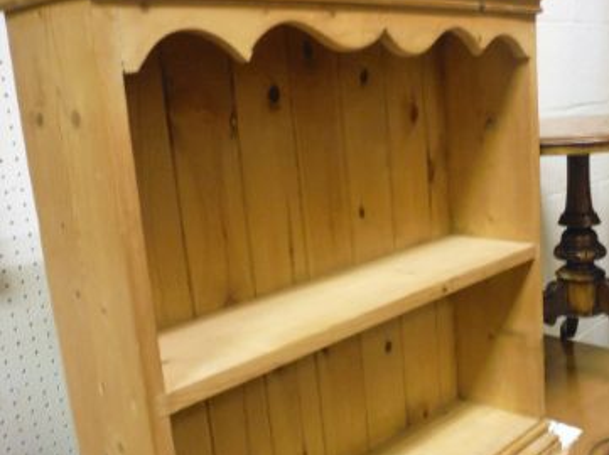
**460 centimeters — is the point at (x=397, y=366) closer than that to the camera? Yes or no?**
yes

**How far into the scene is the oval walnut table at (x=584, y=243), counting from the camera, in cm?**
232.8 centimeters

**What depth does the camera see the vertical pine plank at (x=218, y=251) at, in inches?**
71.4 inches

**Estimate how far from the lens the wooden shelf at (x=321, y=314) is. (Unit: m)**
1.752 meters

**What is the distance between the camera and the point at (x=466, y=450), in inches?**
82.5 inches

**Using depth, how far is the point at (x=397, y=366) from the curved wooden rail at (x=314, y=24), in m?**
0.818 meters

